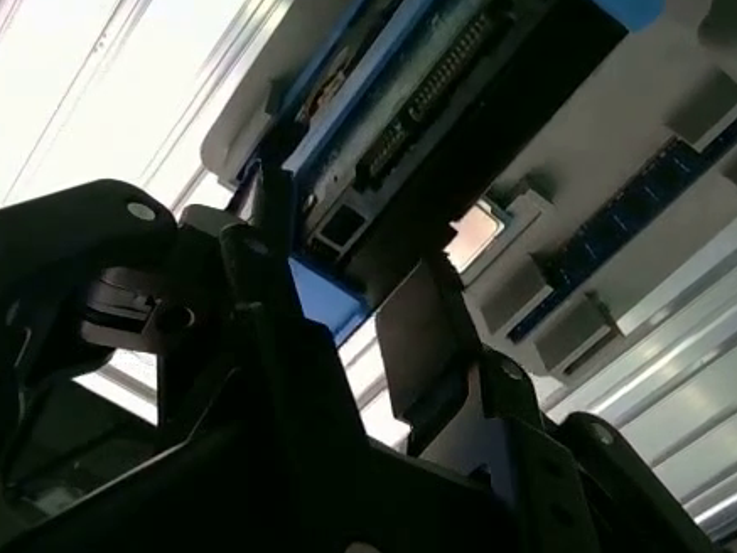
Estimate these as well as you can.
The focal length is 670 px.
distance between point (x=134, y=272) and point (x=270, y=248) (inches)	1.0
viewer distance to point (x=134, y=272) (inches)	3.9
range to point (x=695, y=272) (inches)	13.1
lens-to-point (x=270, y=248) distance (inches)	4.5
point (x=182, y=450) depth estimate (inches)	2.9
camera range to point (x=145, y=139) (inches)	11.0
